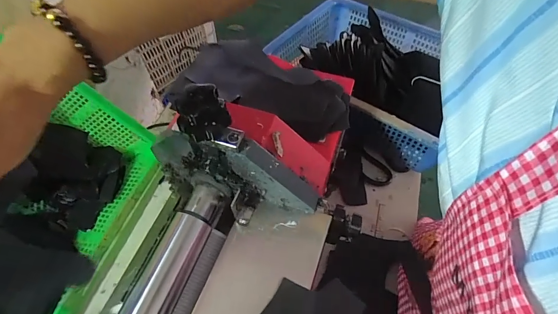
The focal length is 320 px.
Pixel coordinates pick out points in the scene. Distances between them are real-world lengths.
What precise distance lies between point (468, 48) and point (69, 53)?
234mm

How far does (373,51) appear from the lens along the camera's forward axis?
1.700 ft

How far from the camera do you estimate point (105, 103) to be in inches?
21.13

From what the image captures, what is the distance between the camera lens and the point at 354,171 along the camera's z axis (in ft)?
2.06

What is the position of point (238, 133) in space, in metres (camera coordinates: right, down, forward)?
(-0.039, -0.023, 0.301)

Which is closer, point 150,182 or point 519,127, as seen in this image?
point 519,127

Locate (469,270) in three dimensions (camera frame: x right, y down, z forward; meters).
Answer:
(0.125, 0.075, 0.208)

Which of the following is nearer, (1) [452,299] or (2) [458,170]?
(2) [458,170]

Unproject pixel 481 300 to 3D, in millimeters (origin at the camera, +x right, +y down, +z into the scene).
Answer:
(124, 87, 193)

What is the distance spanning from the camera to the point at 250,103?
0.41 m

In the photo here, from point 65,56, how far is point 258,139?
0.19 meters

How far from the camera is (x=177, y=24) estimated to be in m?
0.23

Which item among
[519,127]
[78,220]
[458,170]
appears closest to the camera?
[519,127]

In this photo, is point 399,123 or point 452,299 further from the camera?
point 399,123

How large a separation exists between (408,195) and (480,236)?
397 mm

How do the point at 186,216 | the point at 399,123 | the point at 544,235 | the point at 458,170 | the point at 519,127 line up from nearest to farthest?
the point at 544,235 < the point at 519,127 < the point at 458,170 < the point at 186,216 < the point at 399,123

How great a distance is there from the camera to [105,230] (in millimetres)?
513

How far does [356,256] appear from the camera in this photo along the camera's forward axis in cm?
52.1

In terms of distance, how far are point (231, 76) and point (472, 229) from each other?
0.34m

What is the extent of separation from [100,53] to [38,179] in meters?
0.45

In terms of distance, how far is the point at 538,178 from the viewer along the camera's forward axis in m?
0.16

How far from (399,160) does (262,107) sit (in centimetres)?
31.5

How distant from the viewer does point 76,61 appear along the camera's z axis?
0.19 metres
